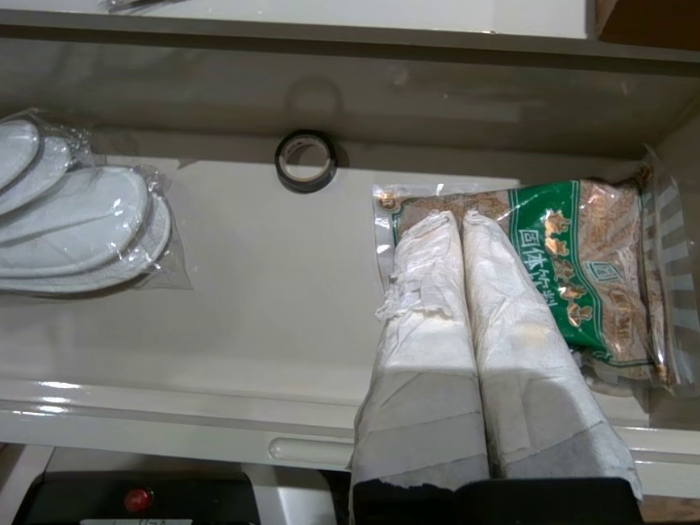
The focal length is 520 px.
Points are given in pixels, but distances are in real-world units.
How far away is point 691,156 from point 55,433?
496 mm

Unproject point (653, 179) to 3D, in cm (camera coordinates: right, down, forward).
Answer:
(28.7, -7.9, 45.5)

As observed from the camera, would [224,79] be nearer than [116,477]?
Yes

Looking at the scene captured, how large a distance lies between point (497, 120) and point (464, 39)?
0.429 ft

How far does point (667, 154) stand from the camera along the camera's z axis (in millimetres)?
437

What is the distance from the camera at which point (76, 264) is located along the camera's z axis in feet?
1.70

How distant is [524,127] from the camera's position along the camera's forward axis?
1.526 feet

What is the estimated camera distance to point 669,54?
1.053 ft

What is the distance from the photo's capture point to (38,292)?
53.4cm

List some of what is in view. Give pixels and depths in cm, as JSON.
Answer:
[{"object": "snack bag", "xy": [589, 268], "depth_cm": 45.2}]

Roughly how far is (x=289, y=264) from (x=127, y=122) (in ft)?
0.76

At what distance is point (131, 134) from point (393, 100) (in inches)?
12.07

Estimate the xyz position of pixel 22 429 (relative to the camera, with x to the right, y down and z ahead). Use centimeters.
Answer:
(-18.5, 9.5, 31.7)

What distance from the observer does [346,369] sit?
1.639 ft

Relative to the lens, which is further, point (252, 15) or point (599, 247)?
point (599, 247)

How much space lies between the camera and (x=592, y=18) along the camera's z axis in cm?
32.5

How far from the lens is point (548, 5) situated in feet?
1.09

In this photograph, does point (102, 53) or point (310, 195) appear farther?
point (310, 195)
